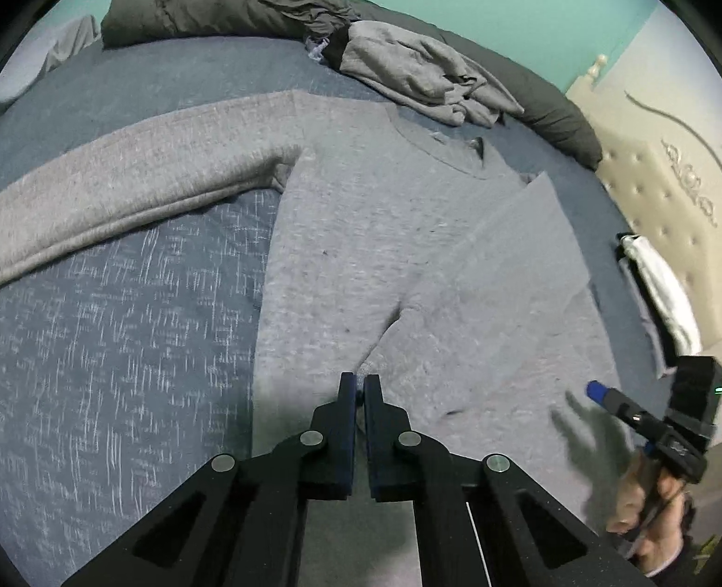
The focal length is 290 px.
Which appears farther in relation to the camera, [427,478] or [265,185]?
[265,185]

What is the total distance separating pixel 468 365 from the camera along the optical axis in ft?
0.649

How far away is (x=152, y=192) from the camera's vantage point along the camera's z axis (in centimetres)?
15.2

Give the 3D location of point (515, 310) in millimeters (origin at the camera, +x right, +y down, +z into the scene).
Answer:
(147, 15, 245)

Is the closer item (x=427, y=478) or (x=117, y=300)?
(x=427, y=478)

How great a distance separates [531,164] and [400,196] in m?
0.532

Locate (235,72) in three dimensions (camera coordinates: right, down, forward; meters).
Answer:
(-0.194, -0.352, 0.319)

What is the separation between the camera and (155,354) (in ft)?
0.437

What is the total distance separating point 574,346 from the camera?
27.8cm

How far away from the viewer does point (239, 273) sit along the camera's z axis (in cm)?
17.7

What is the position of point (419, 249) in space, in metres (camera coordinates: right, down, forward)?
(0.049, -0.037, 0.237)

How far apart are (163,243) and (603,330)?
515 millimetres

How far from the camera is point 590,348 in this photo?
0.942 ft

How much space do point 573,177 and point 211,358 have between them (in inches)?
41.00

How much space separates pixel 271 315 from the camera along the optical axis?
163 millimetres

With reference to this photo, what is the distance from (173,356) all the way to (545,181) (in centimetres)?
56.7

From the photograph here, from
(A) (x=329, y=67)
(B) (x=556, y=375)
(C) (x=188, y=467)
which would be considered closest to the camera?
(C) (x=188, y=467)

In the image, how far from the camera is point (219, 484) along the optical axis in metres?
0.052

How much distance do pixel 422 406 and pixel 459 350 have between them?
0.176ft

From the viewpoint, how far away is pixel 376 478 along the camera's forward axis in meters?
0.065

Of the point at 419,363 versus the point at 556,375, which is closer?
the point at 419,363

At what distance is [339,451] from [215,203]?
7.66 inches

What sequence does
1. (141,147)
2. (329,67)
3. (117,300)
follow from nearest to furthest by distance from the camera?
(117,300)
(141,147)
(329,67)
